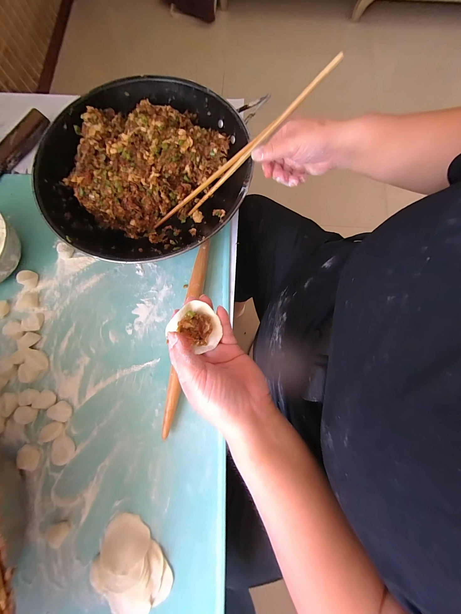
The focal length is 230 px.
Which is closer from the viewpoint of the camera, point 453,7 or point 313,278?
point 313,278

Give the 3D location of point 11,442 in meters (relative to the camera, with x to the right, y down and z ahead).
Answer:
(-0.321, 0.198, 0.338)

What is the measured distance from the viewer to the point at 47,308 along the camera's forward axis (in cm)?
38.1

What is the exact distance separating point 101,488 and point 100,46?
210.5 cm

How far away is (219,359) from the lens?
245 millimetres

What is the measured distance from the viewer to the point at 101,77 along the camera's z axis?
1394mm

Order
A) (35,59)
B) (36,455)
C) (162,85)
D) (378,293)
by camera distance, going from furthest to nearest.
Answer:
(35,59) → (162,85) → (36,455) → (378,293)

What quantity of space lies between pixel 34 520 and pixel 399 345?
49.1cm

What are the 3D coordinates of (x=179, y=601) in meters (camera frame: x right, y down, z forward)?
(-0.066, 0.381, 0.298)

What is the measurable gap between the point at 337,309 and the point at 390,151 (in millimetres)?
225

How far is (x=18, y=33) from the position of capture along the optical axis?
1.092 m

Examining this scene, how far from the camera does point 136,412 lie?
346 mm

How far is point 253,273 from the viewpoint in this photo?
0.476m

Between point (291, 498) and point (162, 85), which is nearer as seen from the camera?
point (291, 498)

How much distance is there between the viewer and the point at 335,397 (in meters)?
0.184

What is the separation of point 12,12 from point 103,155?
5.073 ft

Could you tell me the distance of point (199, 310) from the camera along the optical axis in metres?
0.242

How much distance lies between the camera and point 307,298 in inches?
12.31

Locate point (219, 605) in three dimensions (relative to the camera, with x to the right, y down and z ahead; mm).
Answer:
(-15, 392, 303)

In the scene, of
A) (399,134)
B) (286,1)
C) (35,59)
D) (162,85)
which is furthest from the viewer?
(286,1)

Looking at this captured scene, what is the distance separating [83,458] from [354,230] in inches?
45.97

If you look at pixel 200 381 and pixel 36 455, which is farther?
pixel 36 455

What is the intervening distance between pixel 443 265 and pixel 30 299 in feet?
1.708
